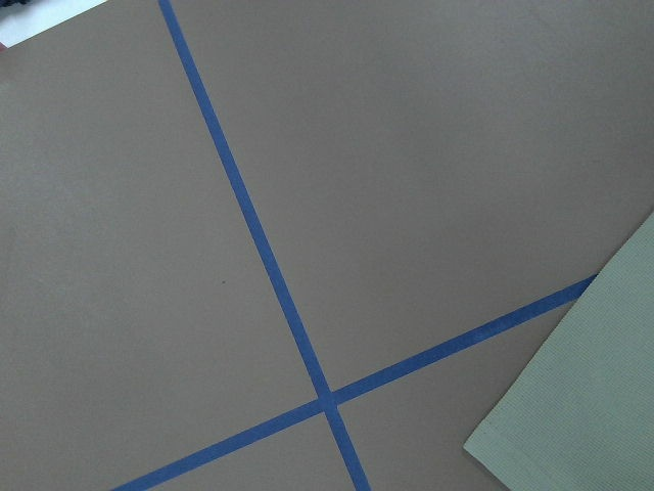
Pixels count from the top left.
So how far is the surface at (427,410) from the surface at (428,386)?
about 1.7 centimeters
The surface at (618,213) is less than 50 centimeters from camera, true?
yes
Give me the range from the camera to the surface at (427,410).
about 33.7 centimeters
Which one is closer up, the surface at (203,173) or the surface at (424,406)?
the surface at (424,406)
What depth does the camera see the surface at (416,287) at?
about 35.4 centimeters
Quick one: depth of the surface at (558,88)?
about 37.2 centimeters
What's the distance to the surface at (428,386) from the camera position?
about 34.0 centimeters
